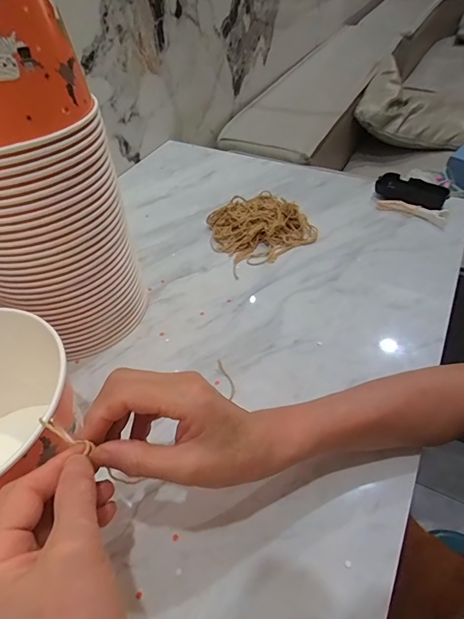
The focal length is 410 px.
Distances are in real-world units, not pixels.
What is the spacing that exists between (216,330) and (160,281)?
121 millimetres

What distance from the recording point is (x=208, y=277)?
570 millimetres

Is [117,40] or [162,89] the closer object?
[117,40]

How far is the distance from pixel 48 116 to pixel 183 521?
0.351 m

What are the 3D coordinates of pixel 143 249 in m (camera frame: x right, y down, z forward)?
(-0.132, -0.089, 0.614)

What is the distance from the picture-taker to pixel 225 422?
0.272m

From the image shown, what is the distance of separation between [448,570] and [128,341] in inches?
18.20

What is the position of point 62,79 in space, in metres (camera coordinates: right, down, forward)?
(-0.133, -0.180, 0.323)

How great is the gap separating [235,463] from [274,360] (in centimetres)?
20.6

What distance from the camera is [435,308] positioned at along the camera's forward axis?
0.510 m

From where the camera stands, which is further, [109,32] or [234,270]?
[109,32]

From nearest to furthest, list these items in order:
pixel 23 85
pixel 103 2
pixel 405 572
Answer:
pixel 23 85
pixel 405 572
pixel 103 2

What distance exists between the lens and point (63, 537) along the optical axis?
20.8 centimetres

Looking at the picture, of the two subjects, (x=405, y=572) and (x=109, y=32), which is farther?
(x=109, y=32)

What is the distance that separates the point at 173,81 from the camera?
0.841 metres

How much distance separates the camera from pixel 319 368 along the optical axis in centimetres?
46.3

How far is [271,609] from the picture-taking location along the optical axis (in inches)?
12.29

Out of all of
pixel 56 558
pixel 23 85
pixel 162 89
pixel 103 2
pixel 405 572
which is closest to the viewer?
pixel 56 558

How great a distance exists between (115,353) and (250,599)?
285 mm

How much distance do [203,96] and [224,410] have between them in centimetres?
88.4

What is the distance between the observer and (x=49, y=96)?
31.8 centimetres

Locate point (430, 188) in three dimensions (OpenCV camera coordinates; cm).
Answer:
(31.4, -19.2, 65.2)

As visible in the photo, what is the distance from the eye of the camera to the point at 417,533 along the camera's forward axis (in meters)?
0.514
